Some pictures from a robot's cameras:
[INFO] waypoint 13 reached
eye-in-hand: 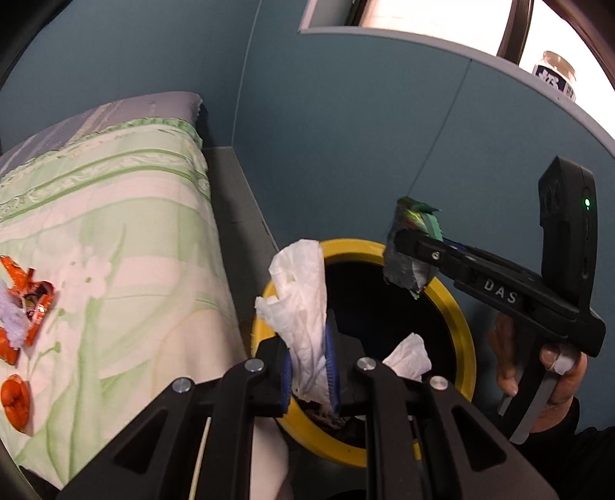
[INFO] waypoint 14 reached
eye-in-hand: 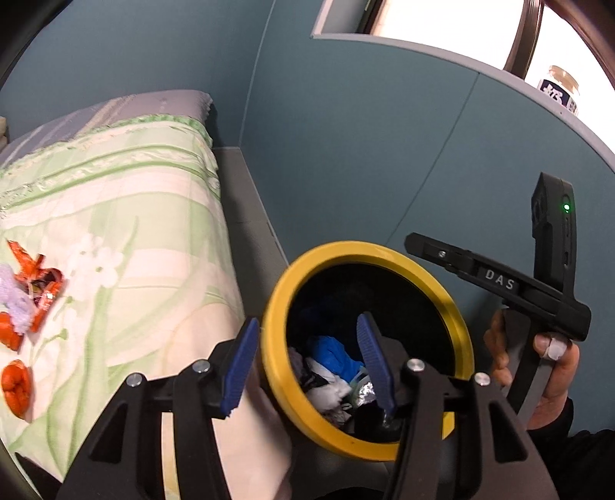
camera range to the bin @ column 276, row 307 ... 21.9 centimetres
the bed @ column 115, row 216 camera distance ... 25.6 centimetres
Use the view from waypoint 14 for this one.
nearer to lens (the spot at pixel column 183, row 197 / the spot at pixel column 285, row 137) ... the spot at pixel column 183, row 197
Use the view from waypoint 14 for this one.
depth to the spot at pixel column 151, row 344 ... 17.8 centimetres
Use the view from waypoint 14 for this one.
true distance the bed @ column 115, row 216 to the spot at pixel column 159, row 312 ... 18.4 centimetres
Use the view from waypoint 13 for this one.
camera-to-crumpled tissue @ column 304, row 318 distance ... 9.0 centimetres
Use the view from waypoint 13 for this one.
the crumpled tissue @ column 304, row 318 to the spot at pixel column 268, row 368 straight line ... 2.4 centimetres
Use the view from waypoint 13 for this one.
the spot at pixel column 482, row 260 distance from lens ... 10.4 centimetres
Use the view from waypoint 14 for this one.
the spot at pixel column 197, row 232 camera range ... 30.7 centimetres
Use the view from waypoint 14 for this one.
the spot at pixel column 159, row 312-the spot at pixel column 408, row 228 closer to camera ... the spot at pixel column 159, row 312
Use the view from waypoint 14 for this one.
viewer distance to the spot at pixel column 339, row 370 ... 41.1 centimetres
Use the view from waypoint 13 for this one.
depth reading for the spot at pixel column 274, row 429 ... 19.9 centimetres
